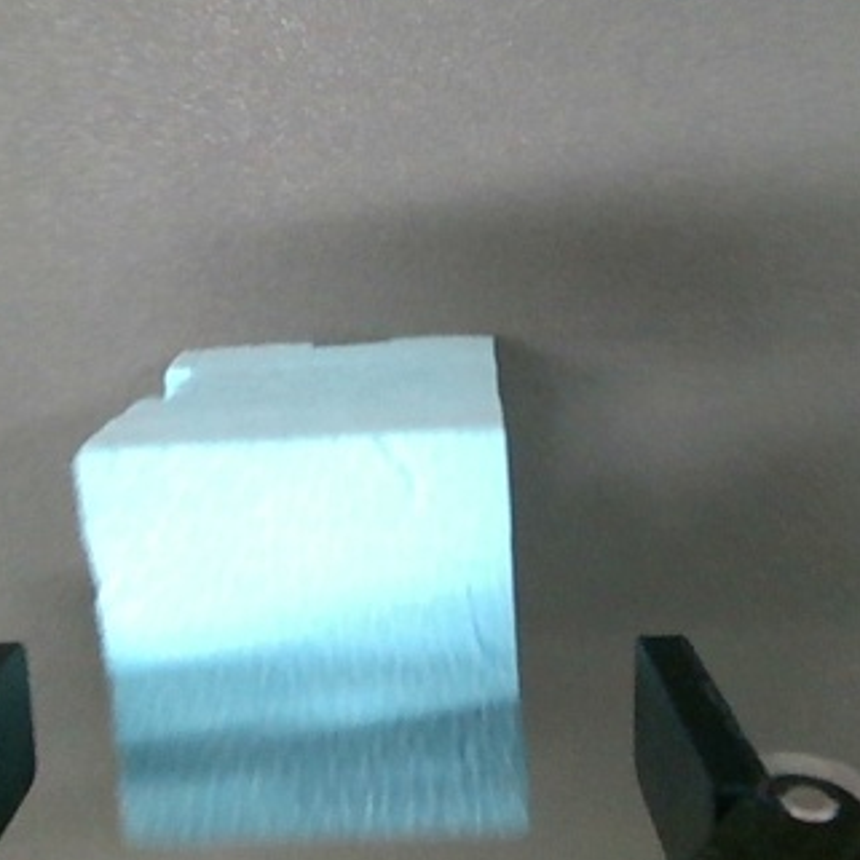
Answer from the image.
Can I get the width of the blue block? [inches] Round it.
Around 2 inches
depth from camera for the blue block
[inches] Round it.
Around 5 inches
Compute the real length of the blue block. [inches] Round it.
Around 3 inches
